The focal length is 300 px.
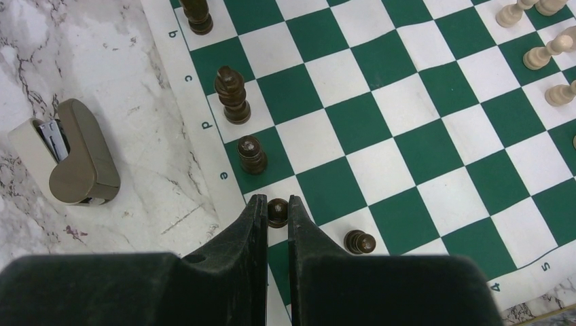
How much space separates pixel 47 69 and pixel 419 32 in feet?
0.89

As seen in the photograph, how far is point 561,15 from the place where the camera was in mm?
234

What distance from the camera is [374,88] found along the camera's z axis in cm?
21.2

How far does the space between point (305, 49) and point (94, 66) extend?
0.495 ft

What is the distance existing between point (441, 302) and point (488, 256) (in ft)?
0.67

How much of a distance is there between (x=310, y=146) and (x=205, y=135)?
0.07 m

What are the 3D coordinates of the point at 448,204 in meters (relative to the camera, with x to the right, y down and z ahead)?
(0.108, 0.027, 0.199)

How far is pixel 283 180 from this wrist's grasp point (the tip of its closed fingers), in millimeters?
48

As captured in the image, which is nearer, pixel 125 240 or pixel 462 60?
pixel 125 240

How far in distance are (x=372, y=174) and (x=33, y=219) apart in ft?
0.72

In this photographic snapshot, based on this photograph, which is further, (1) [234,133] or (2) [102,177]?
(1) [234,133]

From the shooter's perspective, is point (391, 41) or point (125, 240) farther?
point (391, 41)

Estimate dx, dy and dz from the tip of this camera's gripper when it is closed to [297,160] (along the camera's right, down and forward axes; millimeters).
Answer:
(10, -22, 51)

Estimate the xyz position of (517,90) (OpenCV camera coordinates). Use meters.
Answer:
(0.171, -0.056, 0.219)

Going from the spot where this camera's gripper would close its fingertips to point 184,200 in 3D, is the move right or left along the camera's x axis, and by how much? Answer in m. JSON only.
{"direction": "left", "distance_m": 0.063}

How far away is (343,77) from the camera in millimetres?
213

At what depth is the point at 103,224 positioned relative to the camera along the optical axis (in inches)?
7.34

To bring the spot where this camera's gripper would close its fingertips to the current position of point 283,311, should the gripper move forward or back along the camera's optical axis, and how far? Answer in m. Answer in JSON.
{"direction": "back", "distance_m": 0.092}

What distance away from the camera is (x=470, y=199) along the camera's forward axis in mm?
200

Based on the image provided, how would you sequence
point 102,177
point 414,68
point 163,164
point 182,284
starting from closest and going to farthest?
point 182,284, point 102,177, point 163,164, point 414,68

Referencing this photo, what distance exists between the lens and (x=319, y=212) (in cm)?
19.4

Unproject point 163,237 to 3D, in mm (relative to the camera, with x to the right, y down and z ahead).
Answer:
(-80, 46, 187)

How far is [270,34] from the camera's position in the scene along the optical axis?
0.711ft

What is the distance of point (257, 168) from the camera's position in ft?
0.61

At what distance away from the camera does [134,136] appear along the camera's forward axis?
198 mm

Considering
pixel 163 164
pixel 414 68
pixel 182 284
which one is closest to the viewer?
pixel 182 284

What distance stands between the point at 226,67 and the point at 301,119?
70mm
